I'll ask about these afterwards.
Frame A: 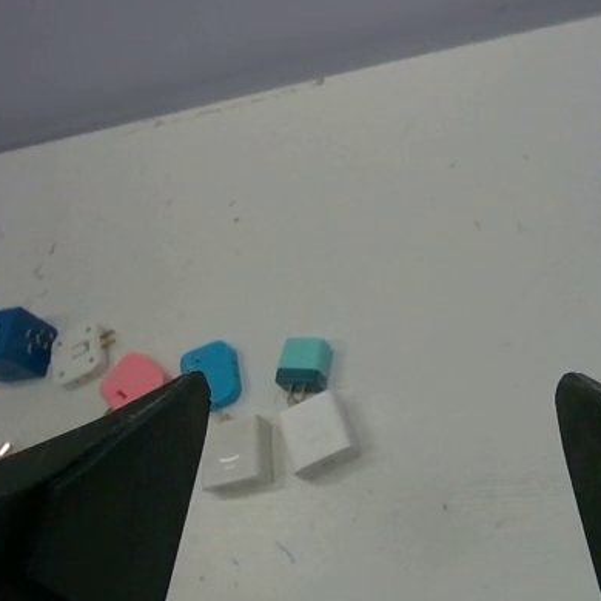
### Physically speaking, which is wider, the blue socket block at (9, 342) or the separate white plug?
blue socket block

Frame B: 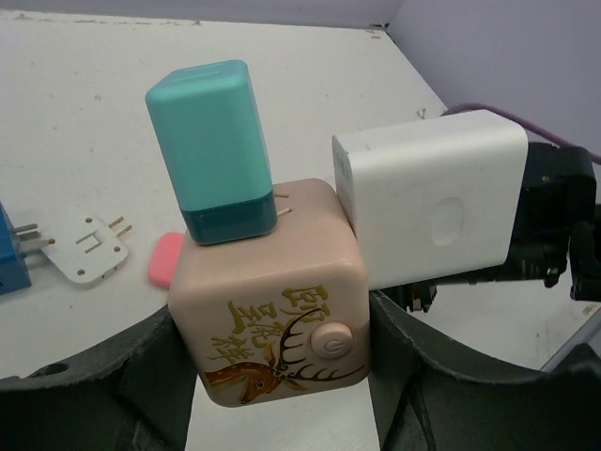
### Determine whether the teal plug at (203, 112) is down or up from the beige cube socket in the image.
up

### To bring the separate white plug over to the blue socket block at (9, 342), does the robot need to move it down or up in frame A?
up

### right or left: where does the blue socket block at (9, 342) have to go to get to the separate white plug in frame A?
right

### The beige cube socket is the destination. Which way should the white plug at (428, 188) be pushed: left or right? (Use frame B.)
left

